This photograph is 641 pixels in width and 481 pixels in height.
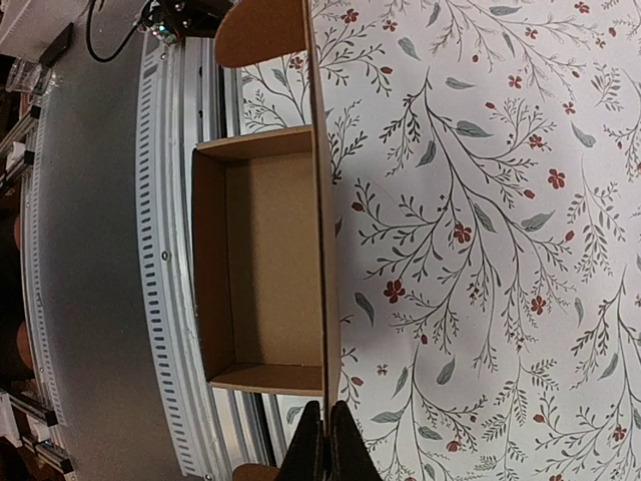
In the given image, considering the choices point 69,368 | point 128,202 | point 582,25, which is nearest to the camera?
point 582,25

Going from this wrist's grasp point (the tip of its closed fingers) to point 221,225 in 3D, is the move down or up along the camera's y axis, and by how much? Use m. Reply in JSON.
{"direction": "up", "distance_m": 0.063}

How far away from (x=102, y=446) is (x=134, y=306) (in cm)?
29.4

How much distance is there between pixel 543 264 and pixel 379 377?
169 millimetres

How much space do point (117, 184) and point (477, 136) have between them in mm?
437

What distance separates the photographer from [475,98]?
0.857 ft

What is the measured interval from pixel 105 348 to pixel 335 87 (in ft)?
1.486

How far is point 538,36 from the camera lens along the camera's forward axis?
239 millimetres

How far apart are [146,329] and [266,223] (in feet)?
0.784

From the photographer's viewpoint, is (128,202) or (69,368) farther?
(69,368)

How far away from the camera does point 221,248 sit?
0.262 m

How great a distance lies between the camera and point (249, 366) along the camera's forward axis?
0.257m

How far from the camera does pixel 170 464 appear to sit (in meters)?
0.359

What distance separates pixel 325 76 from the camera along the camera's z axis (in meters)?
0.311

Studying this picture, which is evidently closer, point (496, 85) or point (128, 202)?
point (496, 85)

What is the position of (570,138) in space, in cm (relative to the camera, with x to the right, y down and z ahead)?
(21.2, -8.6, 23.1)

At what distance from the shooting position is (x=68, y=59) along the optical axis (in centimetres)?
52.2

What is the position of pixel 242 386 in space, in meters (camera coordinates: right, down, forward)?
(-0.056, 0.103, 0.221)

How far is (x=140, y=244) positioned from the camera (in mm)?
383

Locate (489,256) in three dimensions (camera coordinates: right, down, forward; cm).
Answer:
(13.5, 1.4, 25.3)

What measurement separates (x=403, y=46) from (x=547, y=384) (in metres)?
0.331

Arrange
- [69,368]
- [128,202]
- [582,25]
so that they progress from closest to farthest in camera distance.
[582,25], [128,202], [69,368]

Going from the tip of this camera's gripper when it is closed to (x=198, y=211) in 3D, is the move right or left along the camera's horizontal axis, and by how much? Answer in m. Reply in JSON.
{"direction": "left", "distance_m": 0.091}

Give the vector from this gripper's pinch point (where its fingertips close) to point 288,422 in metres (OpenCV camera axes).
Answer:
(-0.034, 0.129, 0.212)

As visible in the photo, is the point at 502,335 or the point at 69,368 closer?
the point at 502,335

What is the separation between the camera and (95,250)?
420 mm

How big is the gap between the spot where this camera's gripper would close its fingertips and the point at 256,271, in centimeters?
18.2
